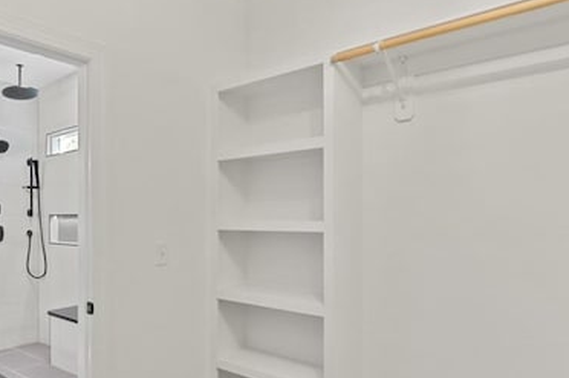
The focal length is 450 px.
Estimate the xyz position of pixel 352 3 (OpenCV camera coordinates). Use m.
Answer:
(0.33, -0.92, 2.39)

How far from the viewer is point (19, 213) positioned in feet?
13.7

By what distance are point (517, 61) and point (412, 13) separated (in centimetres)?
54

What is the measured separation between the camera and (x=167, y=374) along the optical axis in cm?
217

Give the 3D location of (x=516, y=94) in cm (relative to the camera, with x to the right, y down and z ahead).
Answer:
(90, -36, 191)

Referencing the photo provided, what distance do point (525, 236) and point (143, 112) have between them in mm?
1752

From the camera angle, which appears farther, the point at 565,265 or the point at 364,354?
the point at 364,354

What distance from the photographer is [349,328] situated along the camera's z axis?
82.7 inches

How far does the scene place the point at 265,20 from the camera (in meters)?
2.74

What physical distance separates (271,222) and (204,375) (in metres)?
0.96

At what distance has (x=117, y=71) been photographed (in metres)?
2.05

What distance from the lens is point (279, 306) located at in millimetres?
2178

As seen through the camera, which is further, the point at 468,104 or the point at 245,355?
the point at 245,355

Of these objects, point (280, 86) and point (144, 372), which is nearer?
point (144, 372)

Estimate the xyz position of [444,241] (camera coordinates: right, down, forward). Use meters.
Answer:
(0.69, 0.24, 2.02)

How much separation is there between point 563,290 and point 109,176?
1902mm

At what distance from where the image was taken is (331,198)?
6.76 ft

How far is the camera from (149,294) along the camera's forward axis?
210 cm

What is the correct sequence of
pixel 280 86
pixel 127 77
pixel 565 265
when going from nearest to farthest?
pixel 565 265, pixel 127 77, pixel 280 86

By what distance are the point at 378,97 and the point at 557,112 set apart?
2.40 ft

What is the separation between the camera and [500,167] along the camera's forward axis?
1928 millimetres

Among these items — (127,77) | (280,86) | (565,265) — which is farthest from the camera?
(280,86)

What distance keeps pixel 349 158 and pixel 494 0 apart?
0.84 metres
